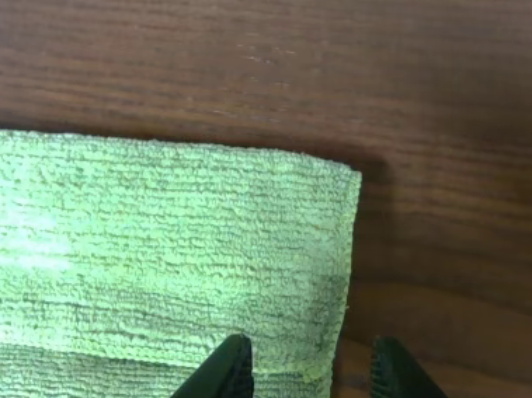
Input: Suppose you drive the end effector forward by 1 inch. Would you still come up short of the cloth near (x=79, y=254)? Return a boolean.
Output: True
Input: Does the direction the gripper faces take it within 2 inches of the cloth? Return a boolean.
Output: False
